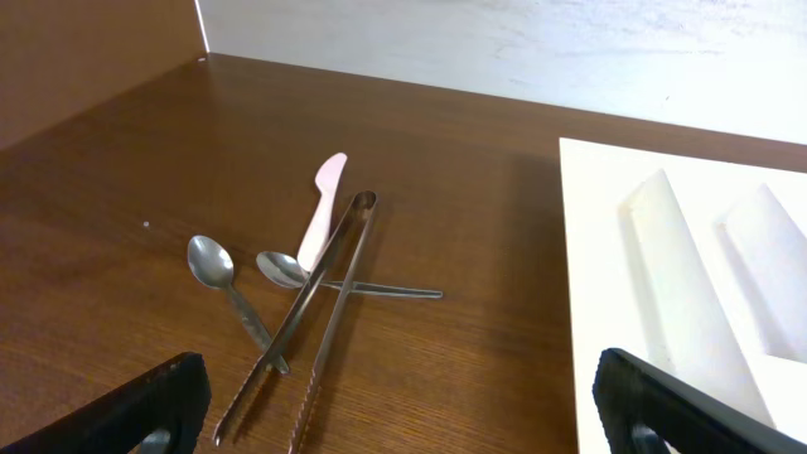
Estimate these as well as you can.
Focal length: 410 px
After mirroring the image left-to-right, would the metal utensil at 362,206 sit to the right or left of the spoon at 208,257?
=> left
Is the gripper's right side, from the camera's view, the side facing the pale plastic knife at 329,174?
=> no
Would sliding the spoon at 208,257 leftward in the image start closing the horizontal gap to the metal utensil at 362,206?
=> no
